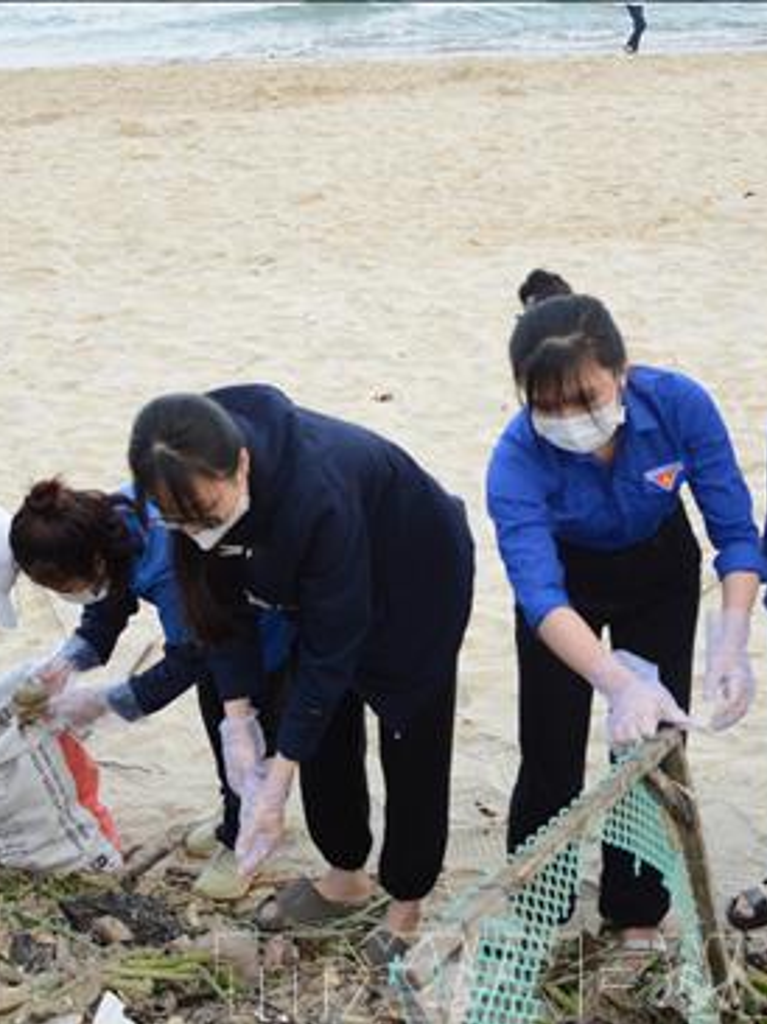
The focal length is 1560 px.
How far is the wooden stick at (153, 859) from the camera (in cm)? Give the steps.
Endpoints: (117, 882), (177, 833)
Physical size ≈ 19.8 cm
Size in pixels = √((177 − 117)² + (882 − 833)²) = 77 px
Depth = focal length × physical size ÷ size in pixels = 1560 × 19.8 ÷ 77 = 401.1 cm
